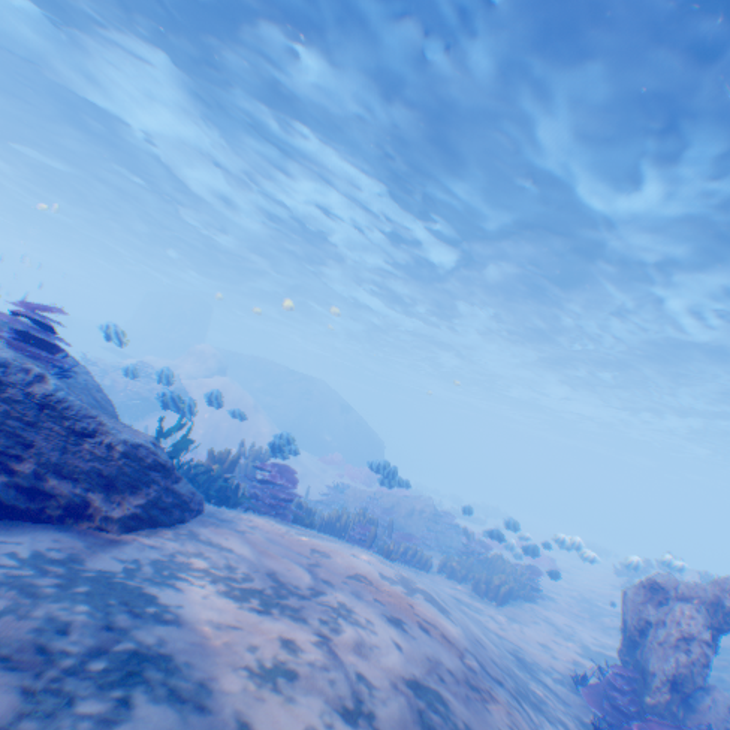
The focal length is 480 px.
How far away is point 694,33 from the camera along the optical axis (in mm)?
9780

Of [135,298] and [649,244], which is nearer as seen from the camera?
[649,244]

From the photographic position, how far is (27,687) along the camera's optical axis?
2531 mm

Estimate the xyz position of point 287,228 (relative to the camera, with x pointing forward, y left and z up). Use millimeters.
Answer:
(26353, 4138, 7239)

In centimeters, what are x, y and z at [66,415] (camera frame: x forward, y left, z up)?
(523, 329, -57)

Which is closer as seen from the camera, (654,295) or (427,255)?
(654,295)

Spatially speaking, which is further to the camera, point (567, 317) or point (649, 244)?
point (567, 317)

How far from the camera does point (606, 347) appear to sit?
2848 centimetres

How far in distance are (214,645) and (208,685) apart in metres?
0.46

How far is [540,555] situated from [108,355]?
38981 mm

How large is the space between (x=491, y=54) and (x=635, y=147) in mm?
4557

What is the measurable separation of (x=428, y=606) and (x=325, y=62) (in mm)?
13777

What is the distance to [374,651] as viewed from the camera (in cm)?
432

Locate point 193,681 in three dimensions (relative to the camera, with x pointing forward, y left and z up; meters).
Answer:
(2.95, 1.12, -2.07)

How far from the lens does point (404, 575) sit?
25.5 feet

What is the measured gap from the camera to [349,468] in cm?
2632

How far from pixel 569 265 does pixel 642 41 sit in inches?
421

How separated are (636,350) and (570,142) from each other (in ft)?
58.0

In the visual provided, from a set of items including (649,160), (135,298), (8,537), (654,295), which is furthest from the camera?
(135,298)

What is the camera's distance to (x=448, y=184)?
17.4m

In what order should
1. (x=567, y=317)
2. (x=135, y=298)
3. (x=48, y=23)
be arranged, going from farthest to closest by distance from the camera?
(x=135, y=298)
(x=567, y=317)
(x=48, y=23)

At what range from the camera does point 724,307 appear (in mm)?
19460

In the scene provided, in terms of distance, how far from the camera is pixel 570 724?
678 cm
